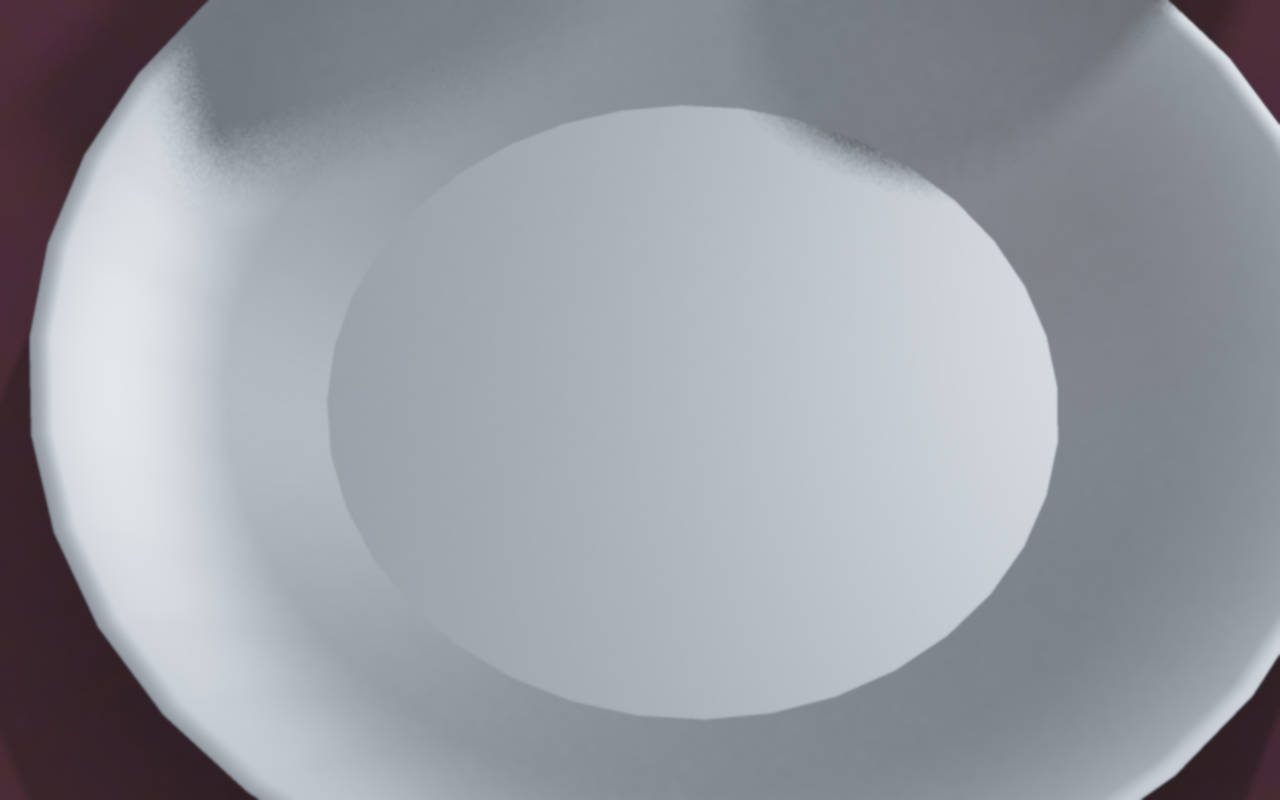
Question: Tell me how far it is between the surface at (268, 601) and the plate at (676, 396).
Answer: 68 mm

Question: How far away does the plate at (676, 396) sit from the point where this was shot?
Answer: 494 mm

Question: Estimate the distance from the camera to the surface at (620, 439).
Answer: 490 mm

